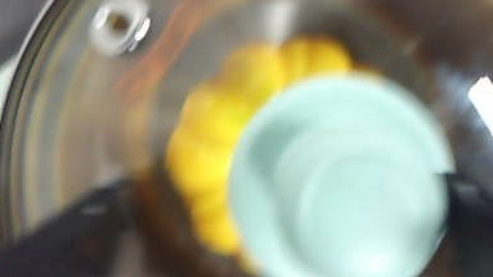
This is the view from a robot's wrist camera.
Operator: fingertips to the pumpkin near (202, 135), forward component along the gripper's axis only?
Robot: roughly 47 mm
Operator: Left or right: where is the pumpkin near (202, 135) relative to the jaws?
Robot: left
